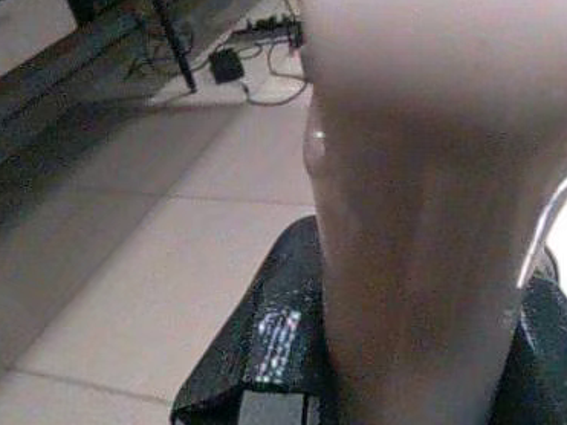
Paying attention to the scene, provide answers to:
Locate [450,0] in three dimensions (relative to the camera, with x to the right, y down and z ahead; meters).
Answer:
(0.016, -0.020, 0.058)

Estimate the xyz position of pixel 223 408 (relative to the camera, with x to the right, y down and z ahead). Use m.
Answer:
(-0.006, 0.019, 0.060)

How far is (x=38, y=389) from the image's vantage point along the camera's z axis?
43.41 inches

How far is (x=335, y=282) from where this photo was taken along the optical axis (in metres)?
0.059

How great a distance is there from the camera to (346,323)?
6.0 cm

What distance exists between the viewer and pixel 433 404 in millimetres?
63

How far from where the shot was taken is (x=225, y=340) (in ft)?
0.245

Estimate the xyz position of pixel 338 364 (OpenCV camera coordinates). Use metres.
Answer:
(0.006, 0.016, 0.065)

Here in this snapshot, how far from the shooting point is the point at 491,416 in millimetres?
64

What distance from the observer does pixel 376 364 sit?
61 mm

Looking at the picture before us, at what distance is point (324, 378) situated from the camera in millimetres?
65

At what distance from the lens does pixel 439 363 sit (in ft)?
0.196

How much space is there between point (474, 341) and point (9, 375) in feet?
4.023
